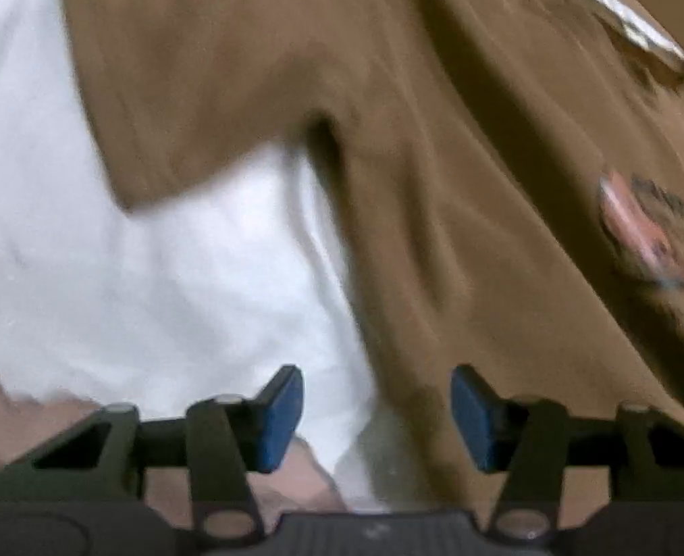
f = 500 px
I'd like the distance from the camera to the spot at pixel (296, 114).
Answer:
209mm
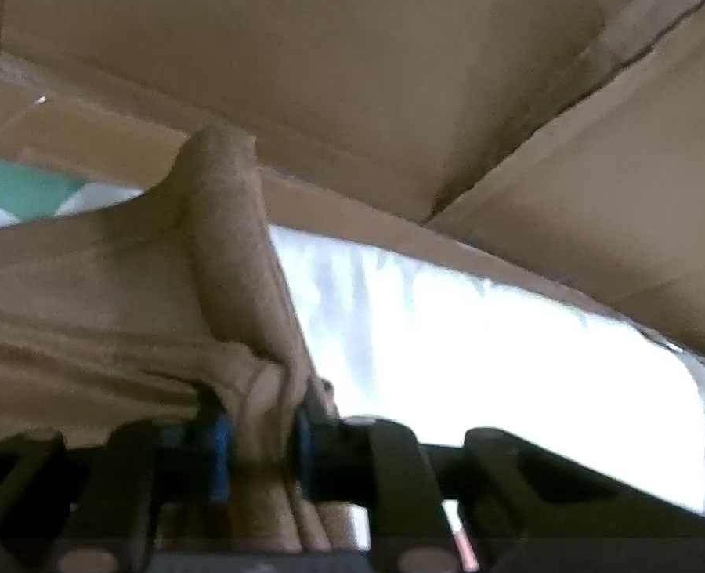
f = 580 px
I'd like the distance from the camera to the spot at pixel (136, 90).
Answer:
216mm
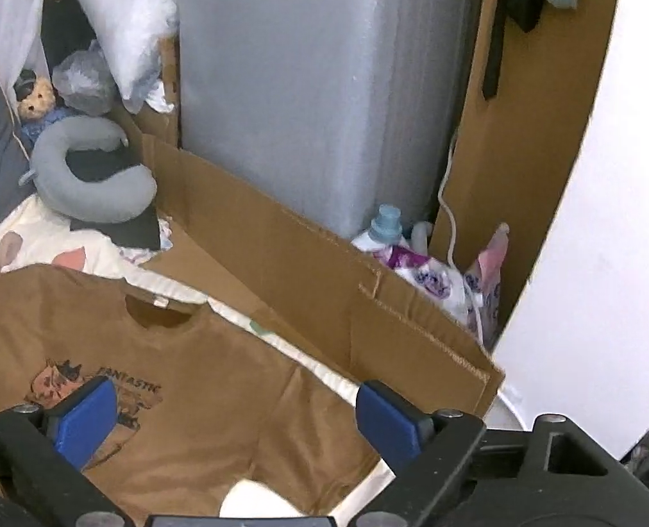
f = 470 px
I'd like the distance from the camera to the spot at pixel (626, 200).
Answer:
390mm
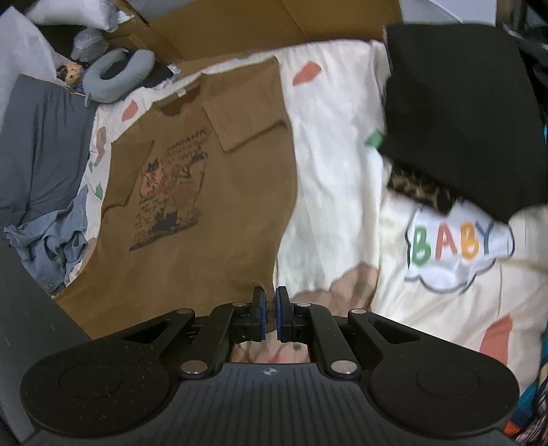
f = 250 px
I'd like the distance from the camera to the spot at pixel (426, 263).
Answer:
274mm
